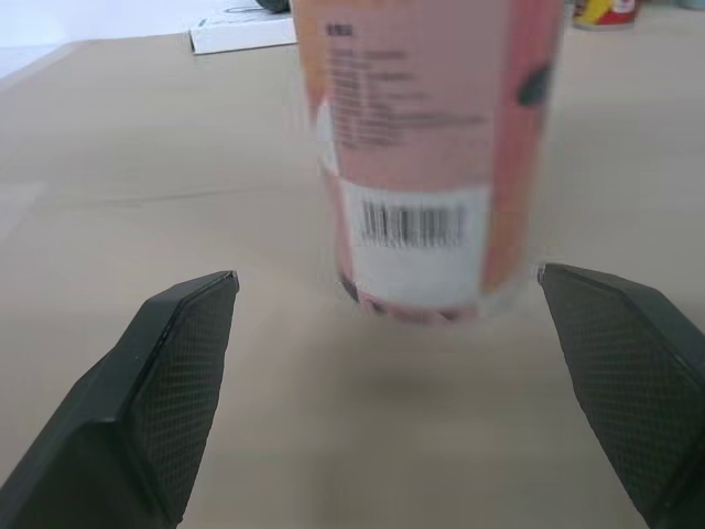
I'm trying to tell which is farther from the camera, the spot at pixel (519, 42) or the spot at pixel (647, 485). spot at pixel (519, 42)
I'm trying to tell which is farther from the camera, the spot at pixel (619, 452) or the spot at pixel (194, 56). spot at pixel (194, 56)
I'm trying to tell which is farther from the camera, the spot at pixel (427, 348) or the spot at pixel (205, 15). spot at pixel (205, 15)
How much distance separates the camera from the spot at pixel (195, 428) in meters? 0.074
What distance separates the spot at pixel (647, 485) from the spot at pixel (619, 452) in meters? 0.007
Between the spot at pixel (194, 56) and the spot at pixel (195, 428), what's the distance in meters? 0.572
